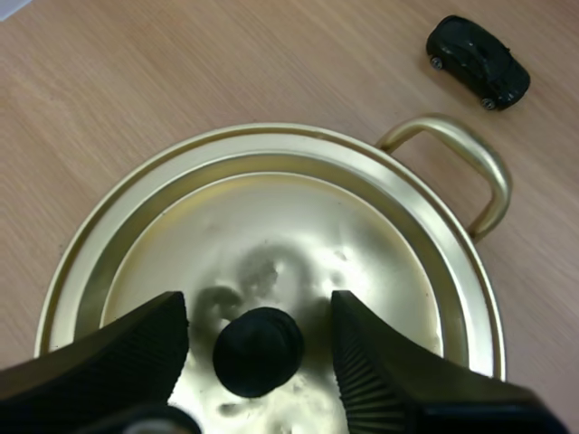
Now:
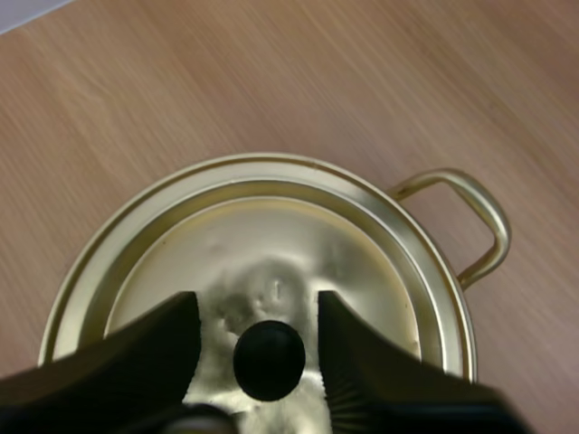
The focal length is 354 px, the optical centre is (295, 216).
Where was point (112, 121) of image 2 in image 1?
[77, 125]
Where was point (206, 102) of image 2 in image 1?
[170, 90]
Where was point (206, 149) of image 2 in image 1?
[175, 140]
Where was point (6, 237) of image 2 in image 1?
out of view
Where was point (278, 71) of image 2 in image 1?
[242, 45]
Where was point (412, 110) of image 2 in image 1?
[394, 64]
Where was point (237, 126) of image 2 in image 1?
[204, 110]
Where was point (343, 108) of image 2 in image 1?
[316, 73]
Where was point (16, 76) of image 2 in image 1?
out of view
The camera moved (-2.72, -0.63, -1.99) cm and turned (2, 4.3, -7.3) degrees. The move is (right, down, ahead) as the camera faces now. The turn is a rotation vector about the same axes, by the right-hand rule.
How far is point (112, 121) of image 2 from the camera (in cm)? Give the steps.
In image 1: (77, 125)
Lens distortion: small
Without the rotation = (77, 125) rotated by (-2, -4.3, 7.3) degrees = (54, 104)
Parallax in x = 54 - 112 = -58 px
Pixels from centre = 54 - 295 = -241 px
Depth = (focal length * move right - pixels from centre * move ahead) / parallax = (354 * (-2.72) - (-241) * (-1.99)) / (-58) = (-962.88 - 479.59) / (-58) = -1442.47 / (-58) = 24.9 cm
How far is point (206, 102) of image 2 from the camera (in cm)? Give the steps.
In image 1: (170, 90)
Lens distortion: small
Without the rotation = (170, 90) rotated by (-2, -4.3, 7.3) degrees = (158, 84)
Parallax in x = 158 - 206 = -48 px
Pixels from centre = 158 - 295 = -137 px
Depth = (focal length * move right - pixels from centre * move ahead) / parallax = (354 * (-2.72) - (-137) * (-1.99)) / (-48) = (-962.88 - 272.63) / (-48) = -1235.51 / (-48) = 25.7 cm
